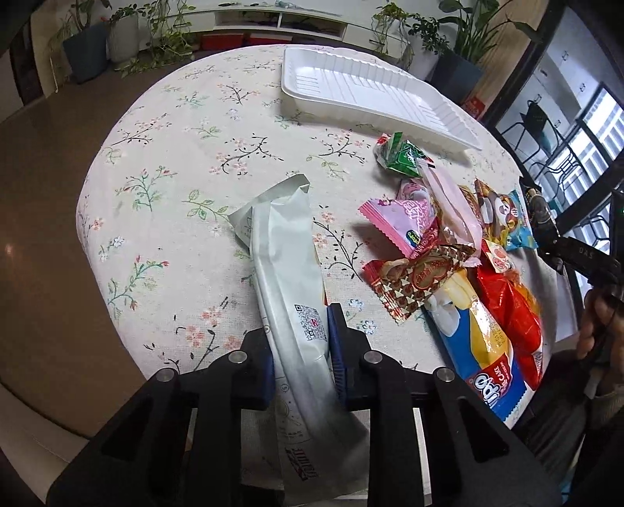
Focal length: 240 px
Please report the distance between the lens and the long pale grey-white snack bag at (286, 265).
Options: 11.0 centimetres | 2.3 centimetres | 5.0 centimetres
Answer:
11.0 centimetres
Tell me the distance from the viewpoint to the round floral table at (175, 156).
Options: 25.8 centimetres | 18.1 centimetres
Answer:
18.1 centimetres
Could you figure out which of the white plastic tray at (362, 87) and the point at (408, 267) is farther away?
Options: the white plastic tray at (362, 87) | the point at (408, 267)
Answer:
the white plastic tray at (362, 87)
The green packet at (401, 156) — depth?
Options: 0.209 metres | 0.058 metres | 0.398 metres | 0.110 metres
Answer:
0.209 metres
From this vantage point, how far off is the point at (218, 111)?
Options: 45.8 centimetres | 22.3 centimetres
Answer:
22.3 centimetres
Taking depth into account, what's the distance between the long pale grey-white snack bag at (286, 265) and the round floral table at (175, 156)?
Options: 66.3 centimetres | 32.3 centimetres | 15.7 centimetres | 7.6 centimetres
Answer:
15.7 centimetres
